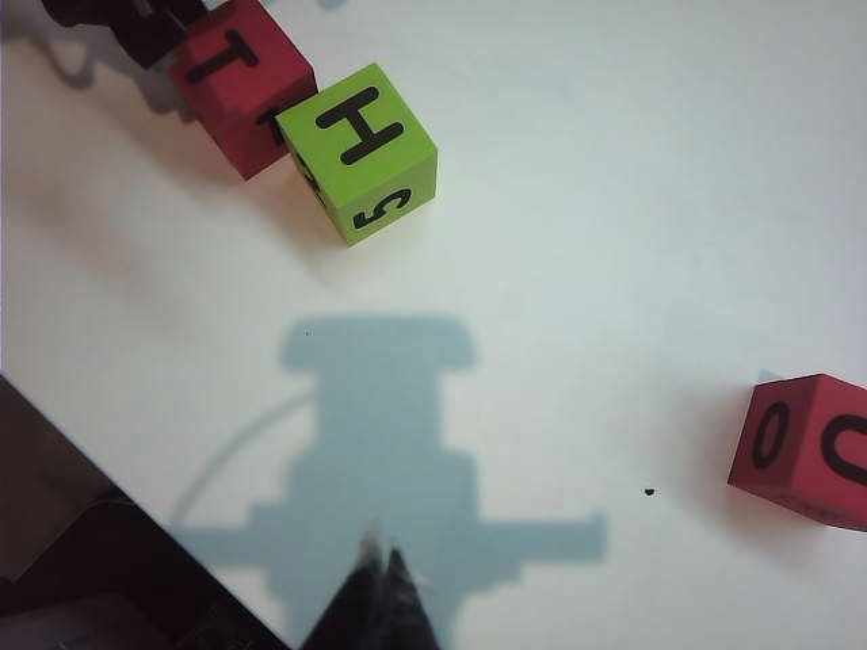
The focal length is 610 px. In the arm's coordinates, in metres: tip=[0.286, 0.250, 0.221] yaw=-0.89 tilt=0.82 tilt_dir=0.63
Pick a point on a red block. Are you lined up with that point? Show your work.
Red block: pixel (802, 447)
Going straight down, the gripper lands at: (400, 517)
Offset right in the image ~ 0.159 m
Offset up in the image ~ 0.032 m
Image right, in the arm's axes = (cos(yaw), sin(yaw)) = (cos(-0.89), sin(-0.89)) = (0.629, -0.777)
Image up, in the arm's axes = (-sin(yaw), cos(yaw)) = (0.777, 0.629)
Move = offset right * image right + offset up * image up = 0.159 * (0.629, -0.777) + 0.032 * (0.777, 0.629) = (0.125, -0.103) m
Target = tip + move = (0.286, 0.250) + (0.125, -0.103) = (0.411, 0.147) m
Distance to move = sqrt(0.125**2 + (-0.103)**2) = 0.162 m
Lined up (within 0.02 m)? 0.162 >= 0.02, so no
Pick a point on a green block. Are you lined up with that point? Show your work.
Green block: pixel (359, 145)
Going straight down, the gripper lands at: (400, 517)
Offset right in the image ~ -0.022 m
Offset up in the image ~ 0.154 m
Image right, in the arm's axes = (cos(yaw), sin(yaw)) = (cos(-0.89), sin(-0.89)) = (0.629, -0.777)
Image up, in the arm's axes = (-sin(yaw), cos(yaw)) = (0.777, 0.629)
Move = offset right * image right + offset up * image up = -0.022 * (0.629, -0.777) + 0.154 * (0.777, 0.629) = (0.106, 0.114) m
Target = tip + move = (0.286, 0.250) + (0.106, 0.114) = (0.392, 0.364) m
Distance to move = sqrt(0.106**2 + 0.114**2) = 0.156 m
Lined up (within 0.02 m)? 0.156 >= 0.02, so no
